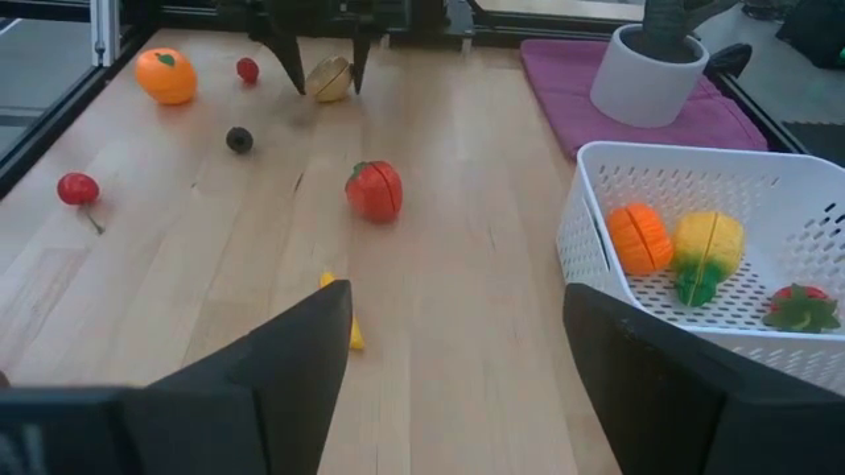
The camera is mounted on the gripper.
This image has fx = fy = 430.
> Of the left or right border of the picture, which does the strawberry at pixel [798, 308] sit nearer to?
right
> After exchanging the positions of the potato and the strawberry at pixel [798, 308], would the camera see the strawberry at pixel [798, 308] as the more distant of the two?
yes
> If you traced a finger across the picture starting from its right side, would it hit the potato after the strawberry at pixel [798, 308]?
yes
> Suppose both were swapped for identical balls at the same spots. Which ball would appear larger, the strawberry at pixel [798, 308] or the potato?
the strawberry
